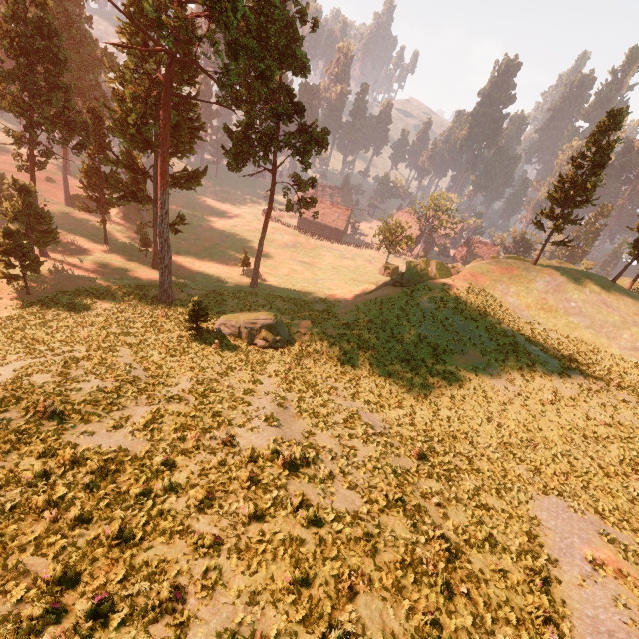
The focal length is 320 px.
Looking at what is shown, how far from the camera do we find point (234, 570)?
7660mm

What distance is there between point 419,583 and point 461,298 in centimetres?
2787

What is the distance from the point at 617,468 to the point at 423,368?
38.8ft

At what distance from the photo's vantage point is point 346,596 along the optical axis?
7.48m

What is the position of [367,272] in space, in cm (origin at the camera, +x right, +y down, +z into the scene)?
(899, -880, 5931)

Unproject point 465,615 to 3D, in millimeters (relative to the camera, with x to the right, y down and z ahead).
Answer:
(3709, 7507, 8102)

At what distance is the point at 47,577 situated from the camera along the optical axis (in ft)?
22.4

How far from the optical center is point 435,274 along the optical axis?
3650 centimetres

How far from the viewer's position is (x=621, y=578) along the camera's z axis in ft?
33.6

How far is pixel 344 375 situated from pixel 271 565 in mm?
16055

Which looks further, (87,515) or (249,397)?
(249,397)

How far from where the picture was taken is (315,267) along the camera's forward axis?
186 feet

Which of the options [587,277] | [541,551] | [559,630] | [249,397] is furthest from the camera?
[587,277]

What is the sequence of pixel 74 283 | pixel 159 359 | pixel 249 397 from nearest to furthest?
pixel 249 397 < pixel 159 359 < pixel 74 283

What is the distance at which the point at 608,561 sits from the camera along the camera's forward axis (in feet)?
35.7

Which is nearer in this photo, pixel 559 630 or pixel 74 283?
pixel 559 630

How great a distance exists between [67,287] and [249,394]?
25236mm

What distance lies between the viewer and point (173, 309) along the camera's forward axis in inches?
1189

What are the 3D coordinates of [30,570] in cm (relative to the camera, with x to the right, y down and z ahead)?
(-631, 548, 698)

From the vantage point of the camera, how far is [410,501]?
11734 millimetres

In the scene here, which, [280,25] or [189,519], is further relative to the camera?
[280,25]

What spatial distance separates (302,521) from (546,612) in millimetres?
7150

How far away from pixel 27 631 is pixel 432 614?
8.58 m
